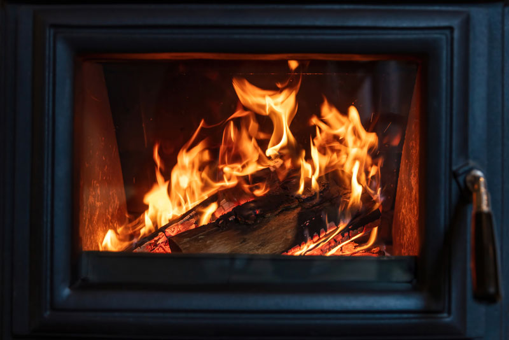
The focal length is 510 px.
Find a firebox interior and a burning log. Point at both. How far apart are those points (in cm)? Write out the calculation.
Firebox interior: at (247, 153), depth: about 65.2 cm
Burning log: at (275, 223), depth: about 61.4 cm
Difference across the image: about 9.2 cm
Depth difference = 65.2 - 61.4 = 3.8 cm
Distance = sqrt(difference across the image^2 + depth difference^2) = sqrt(9.2^2 + 3.8^2) = 10.0 cm
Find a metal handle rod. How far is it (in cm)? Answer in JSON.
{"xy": [483, 242], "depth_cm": 47.9}
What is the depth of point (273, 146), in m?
0.646
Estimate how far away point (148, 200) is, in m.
0.646
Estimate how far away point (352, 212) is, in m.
0.622
